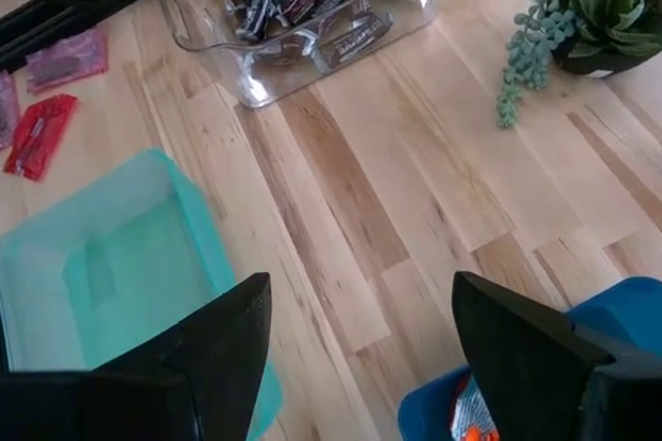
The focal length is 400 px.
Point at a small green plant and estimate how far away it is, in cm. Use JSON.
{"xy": [625, 28], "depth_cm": 27.2}
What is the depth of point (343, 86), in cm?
40.4
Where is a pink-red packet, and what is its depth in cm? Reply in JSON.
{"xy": [72, 60], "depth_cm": 49.4}
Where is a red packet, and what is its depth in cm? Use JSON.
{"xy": [41, 130], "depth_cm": 47.3}
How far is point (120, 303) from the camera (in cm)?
38.9
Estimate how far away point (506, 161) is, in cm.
34.7
